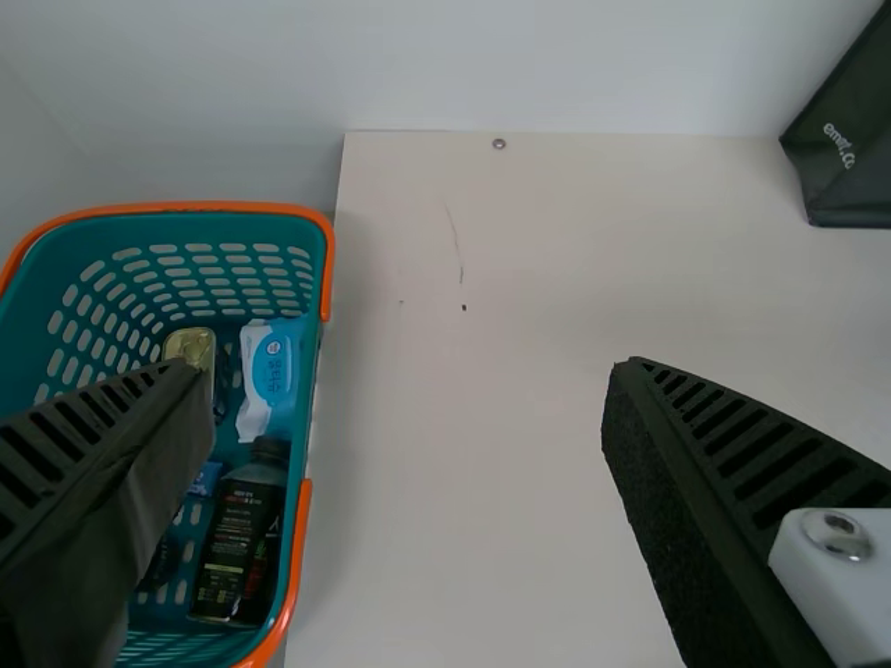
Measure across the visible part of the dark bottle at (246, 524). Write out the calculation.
Actual size: about 16.1 cm
Endpoints: (227, 621), (264, 437)
Size in the image = sqrt((264 - 227)^2 + (621 - 437)^2) = 188 px
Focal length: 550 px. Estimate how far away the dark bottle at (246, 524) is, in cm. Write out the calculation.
Depth = focal length * actual size / size in the image = 550 * 16.1 / 188 = 47.1 cm
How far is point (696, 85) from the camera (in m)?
0.54
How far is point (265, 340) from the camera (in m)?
0.57
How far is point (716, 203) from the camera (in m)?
0.55
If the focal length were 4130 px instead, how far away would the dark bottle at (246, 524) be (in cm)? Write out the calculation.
Depth = focal length * actual size / size in the image = 4130 * 16.1 / 188 = 353.7 cm
